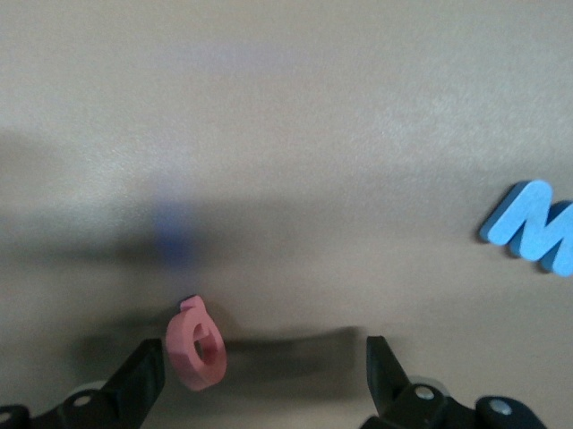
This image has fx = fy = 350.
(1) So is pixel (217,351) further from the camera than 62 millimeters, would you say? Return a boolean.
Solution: true
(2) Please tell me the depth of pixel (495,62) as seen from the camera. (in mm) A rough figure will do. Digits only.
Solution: 142
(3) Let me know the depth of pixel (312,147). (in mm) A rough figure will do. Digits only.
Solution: 150
